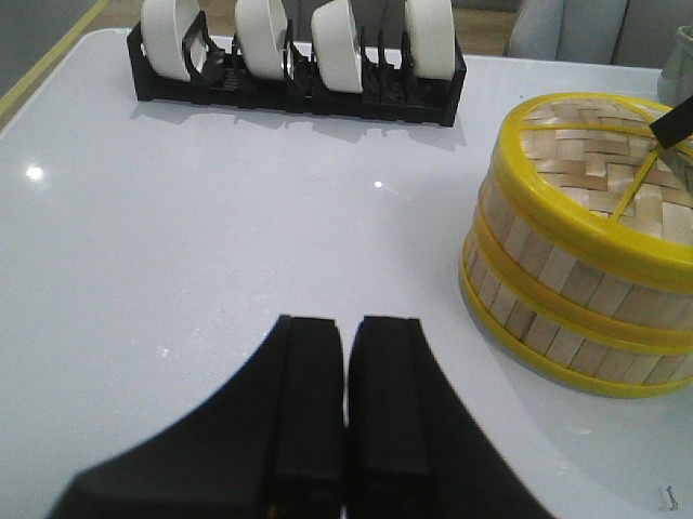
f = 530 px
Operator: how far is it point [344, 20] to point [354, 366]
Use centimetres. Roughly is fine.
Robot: ~59 cm
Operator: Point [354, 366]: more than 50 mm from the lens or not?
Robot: yes
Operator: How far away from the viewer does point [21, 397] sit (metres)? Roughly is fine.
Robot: ~0.37 m
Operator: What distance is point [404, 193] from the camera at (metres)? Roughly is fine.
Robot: ~0.57 m
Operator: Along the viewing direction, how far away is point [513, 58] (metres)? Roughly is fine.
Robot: ~0.92 m
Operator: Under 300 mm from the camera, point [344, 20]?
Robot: no
